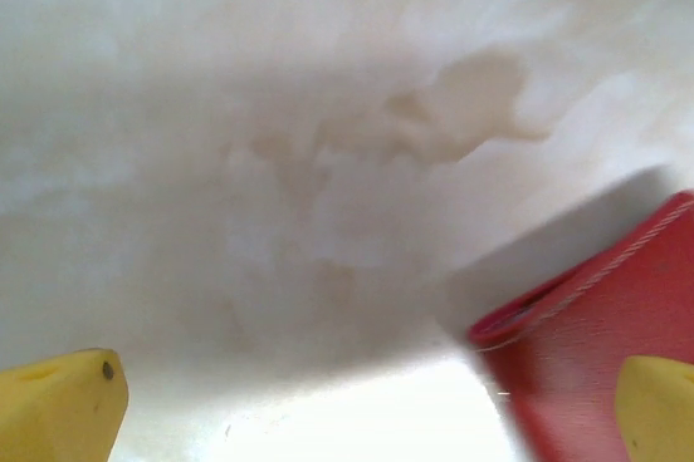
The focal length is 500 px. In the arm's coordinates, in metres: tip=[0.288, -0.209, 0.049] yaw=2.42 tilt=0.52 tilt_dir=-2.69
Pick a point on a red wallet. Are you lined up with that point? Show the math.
Red wallet: at (666, 294)
Going straight down, the gripper lands at: (341, 332)
Offset right in the picture ≈ 0.084 m
Offset up in the picture ≈ 0.010 m
Picture right, in the arm's axes = (cos(yaw), sin(yaw)) = (cos(2.42), sin(2.42)) = (-0.751, 0.661)
Picture up, in the arm's axes = (-sin(yaw), cos(yaw)) = (-0.661, -0.751)
Move = offset right × picture right + offset up × picture up = 0.084 × (-0.751, 0.661) + 0.010 × (-0.661, -0.751) = (-0.070, 0.048) m
Target = tip + move = (0.288, -0.209) + (-0.070, 0.048) = (0.218, -0.161) m
Length of the move = √((-0.070)² + 0.048²) = 0.085 m
Lined up (within 0.02 m)? 0.085 ≥ 0.02, so no
